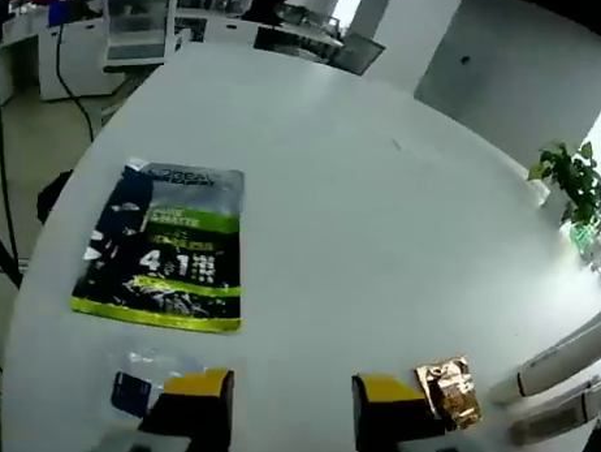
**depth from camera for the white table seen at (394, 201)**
323 millimetres

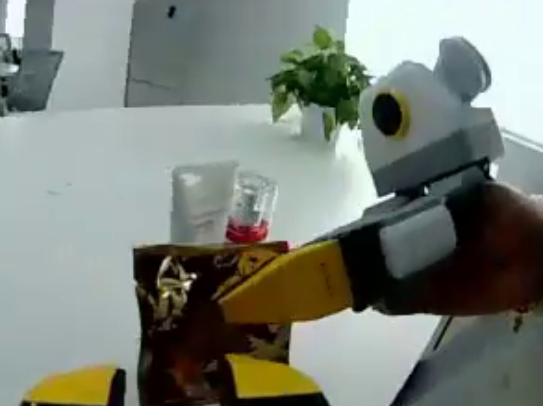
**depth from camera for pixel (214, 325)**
137 millimetres

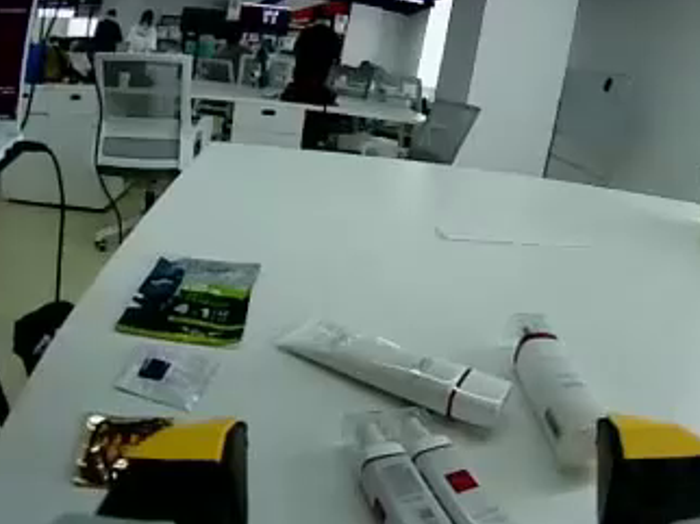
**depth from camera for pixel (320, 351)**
374 millimetres

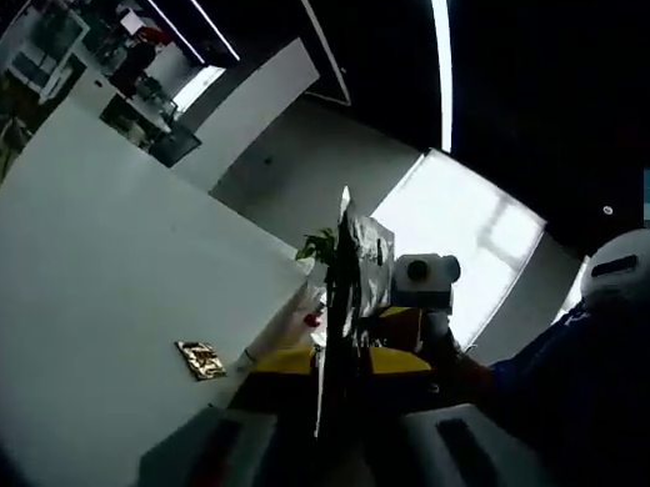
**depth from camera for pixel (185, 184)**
1049 millimetres

